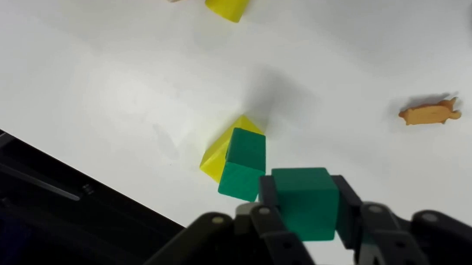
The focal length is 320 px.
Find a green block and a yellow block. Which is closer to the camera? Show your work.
Green block: pixel (305, 186), depth ≈ 15.3 cm
Yellow block: pixel (212, 163), depth ≈ 29.6 cm
Comparison: 15.3 < 29.6
Closer to the camera: green block
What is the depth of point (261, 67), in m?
0.280
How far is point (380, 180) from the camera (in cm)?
33.0
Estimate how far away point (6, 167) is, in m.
1.081
